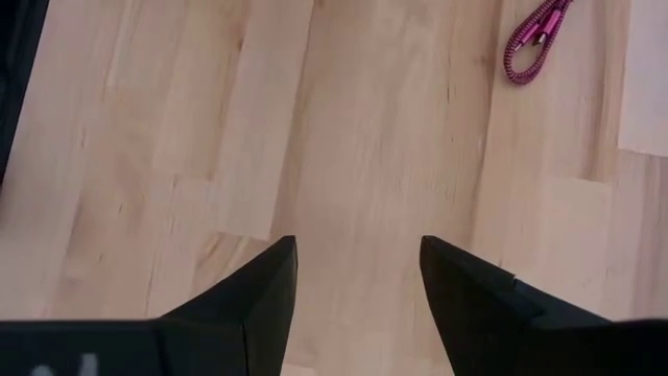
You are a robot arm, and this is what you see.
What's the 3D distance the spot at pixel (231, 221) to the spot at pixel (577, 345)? 21 cm
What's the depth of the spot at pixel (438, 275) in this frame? 9 cm
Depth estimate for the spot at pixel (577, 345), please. 5 cm
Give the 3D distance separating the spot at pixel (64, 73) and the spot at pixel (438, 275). 30 cm
